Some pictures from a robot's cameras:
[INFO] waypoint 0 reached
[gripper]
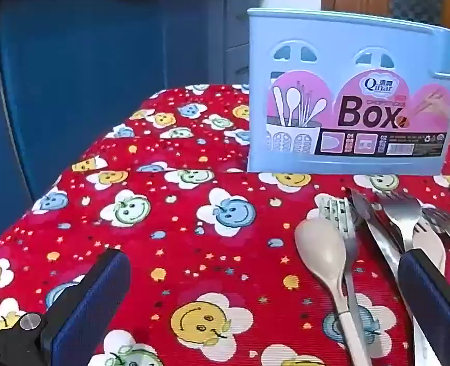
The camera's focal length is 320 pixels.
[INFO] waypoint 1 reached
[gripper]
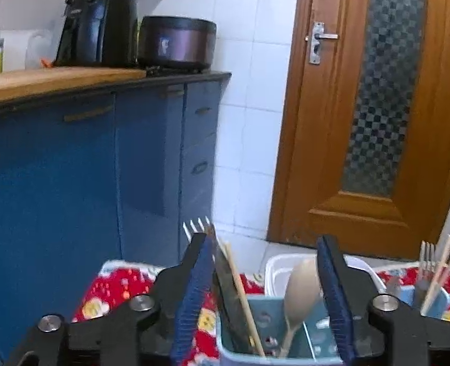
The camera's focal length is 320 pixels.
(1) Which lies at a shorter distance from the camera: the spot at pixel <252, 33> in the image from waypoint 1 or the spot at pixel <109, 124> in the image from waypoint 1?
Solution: the spot at pixel <109, 124> in the image from waypoint 1
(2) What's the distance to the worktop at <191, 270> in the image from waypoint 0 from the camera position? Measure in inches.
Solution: 7 inches
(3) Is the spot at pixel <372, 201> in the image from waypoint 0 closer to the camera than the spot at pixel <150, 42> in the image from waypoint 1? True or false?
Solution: true
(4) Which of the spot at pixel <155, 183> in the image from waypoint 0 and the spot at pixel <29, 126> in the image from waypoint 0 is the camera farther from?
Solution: the spot at pixel <29, 126> in the image from waypoint 0
